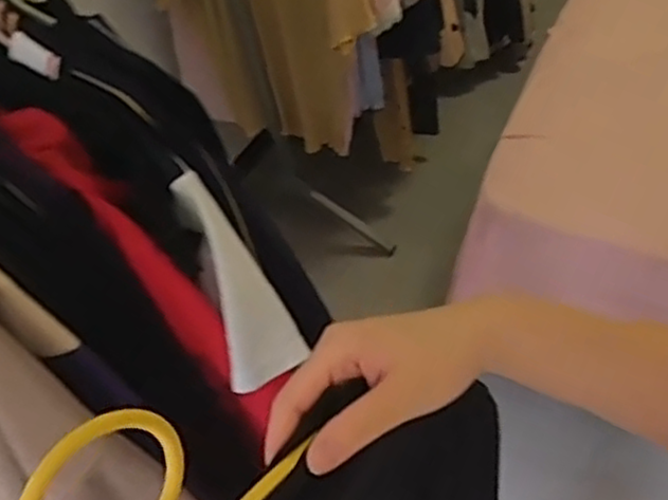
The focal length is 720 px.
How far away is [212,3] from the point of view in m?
1.450

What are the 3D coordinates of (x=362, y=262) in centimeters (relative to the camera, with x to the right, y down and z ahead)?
(7.7, 3.1, 188.5)

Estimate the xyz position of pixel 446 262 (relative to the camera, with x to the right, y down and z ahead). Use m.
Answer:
(0.309, 0.034, 1.965)

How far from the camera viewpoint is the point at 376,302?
1909 millimetres

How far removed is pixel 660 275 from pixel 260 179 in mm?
970

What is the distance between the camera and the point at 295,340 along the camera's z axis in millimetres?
714

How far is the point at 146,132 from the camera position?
0.586 metres

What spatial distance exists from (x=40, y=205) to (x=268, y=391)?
0.929 ft

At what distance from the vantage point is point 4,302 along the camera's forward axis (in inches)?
20.29

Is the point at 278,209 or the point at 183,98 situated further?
the point at 278,209

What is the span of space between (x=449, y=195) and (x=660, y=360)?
167.0 centimetres

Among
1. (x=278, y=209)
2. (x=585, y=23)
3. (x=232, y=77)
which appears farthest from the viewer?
(x=278, y=209)

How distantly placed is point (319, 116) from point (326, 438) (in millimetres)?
1279

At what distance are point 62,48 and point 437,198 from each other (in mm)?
1497

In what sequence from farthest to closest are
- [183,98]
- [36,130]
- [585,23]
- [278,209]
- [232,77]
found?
[278,209], [232,77], [585,23], [183,98], [36,130]

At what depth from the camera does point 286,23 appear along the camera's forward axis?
138.3 centimetres

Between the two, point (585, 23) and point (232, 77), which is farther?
point (232, 77)

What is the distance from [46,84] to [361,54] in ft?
3.097

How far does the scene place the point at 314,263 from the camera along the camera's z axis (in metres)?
1.865

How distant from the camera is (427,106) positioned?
77.97 inches

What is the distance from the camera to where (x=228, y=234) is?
638 millimetres

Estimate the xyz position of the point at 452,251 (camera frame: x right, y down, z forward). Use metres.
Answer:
(0.335, 0.002, 2.015)

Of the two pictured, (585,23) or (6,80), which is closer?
(6,80)
